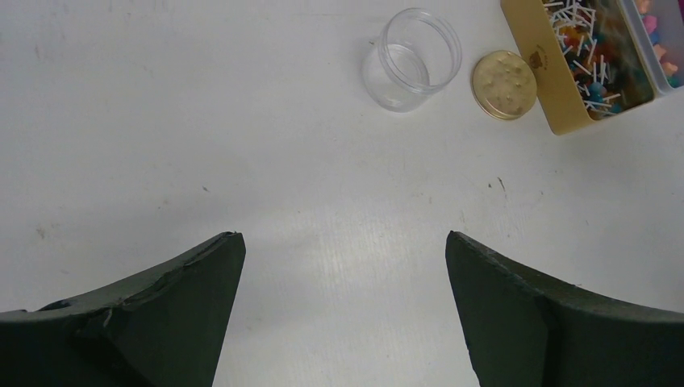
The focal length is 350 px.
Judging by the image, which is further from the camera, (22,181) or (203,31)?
(203,31)

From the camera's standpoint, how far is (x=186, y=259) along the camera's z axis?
0.107 m

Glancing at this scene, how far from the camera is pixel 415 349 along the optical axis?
0.349 metres

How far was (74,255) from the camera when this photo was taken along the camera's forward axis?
29.0 centimetres

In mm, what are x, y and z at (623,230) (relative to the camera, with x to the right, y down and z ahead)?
(348, 40, 434)

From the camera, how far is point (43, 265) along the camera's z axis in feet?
0.932

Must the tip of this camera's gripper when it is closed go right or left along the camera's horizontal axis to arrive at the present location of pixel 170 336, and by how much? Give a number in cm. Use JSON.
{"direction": "left", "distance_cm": 4.4}

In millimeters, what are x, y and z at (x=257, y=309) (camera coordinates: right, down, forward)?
(-81, 102, 319)

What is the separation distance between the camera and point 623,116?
46.0cm

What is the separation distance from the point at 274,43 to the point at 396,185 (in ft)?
0.633

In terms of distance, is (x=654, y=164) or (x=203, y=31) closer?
(x=203, y=31)

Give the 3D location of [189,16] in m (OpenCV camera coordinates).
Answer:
(-0.154, -0.179, 0.341)

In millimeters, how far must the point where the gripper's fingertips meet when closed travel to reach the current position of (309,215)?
195

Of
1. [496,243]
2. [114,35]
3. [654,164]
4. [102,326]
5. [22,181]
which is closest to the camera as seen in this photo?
[102,326]

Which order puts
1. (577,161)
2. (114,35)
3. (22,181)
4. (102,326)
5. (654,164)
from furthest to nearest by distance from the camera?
(654,164)
(577,161)
(114,35)
(22,181)
(102,326)

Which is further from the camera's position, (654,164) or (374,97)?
(654,164)

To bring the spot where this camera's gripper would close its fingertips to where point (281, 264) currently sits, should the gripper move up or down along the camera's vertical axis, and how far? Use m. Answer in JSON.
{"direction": "down", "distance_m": 0.044}

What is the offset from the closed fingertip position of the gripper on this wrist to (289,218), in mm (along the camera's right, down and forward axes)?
(-53, 1, 187)

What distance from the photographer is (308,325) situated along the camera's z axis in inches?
12.90

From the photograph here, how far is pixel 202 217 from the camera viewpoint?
31.8 cm

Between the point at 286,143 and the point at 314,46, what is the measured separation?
0.112 meters

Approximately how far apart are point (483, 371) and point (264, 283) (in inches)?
9.75

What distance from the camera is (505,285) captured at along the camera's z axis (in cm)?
9.2

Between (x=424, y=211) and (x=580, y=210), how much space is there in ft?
0.682

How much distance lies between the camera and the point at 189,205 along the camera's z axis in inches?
12.47

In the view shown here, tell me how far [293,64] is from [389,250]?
0.214 metres

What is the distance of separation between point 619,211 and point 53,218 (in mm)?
608
